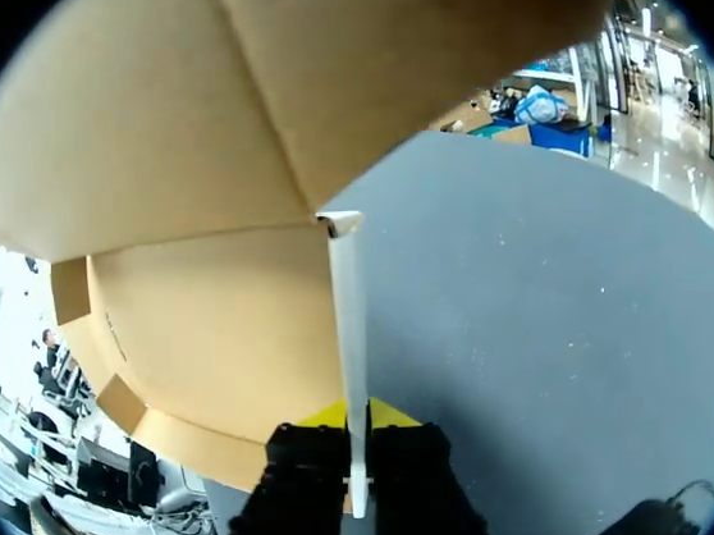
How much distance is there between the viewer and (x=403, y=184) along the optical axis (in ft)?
1.398

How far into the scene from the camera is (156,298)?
0.114 meters

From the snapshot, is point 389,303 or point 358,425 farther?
point 389,303

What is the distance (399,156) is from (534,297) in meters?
0.425

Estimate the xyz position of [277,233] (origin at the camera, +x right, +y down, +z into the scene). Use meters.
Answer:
(-0.029, -0.013, 0.096)

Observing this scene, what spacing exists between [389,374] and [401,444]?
0.481 feet

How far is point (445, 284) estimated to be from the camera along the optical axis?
0.248 metres

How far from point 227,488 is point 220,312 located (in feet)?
0.670

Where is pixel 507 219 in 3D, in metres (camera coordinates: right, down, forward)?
(0.177, -0.061, 0.280)

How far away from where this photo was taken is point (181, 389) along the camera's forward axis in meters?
0.134

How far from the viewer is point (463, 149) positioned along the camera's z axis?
458 mm

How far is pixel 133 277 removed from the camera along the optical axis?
0.113 m

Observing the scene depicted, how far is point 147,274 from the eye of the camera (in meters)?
0.111

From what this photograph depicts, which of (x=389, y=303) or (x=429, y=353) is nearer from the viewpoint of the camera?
(x=429, y=353)

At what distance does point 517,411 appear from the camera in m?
0.142

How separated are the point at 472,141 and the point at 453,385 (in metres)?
0.489

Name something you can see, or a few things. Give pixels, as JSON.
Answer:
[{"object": "box", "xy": [186, 159]}]

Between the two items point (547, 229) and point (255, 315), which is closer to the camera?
point (255, 315)
